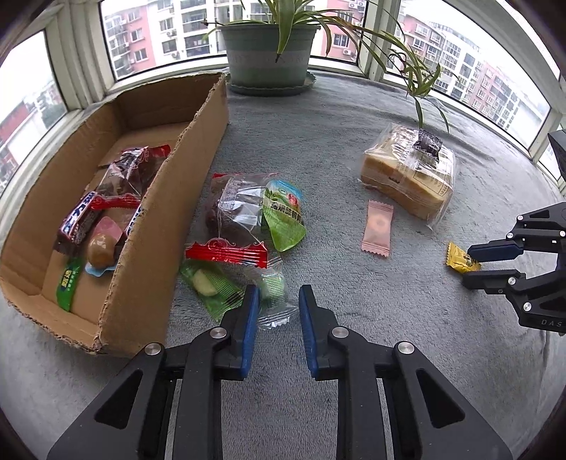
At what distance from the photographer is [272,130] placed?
219mm

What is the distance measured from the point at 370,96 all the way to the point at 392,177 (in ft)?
0.857

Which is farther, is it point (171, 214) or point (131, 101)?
point (131, 101)

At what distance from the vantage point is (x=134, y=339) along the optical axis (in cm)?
7.3

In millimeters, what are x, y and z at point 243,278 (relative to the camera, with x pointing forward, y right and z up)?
(126, -21, -25)

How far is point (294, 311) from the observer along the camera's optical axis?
11.6 centimetres

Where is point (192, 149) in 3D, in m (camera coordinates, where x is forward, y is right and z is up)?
(0.127, -0.057, 0.056)

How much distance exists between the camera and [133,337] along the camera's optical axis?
0.073m

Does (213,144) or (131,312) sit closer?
(131,312)

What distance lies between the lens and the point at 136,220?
0.077 m

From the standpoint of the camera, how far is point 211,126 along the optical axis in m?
0.161

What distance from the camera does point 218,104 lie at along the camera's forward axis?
166mm

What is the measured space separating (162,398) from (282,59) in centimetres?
33.8

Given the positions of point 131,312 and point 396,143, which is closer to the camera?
point 131,312

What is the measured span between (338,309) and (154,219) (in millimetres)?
114

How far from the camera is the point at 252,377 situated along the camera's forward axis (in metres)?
0.102

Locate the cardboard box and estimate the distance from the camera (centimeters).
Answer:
[149,248], 8.8 centimeters

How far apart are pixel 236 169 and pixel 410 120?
0.289m
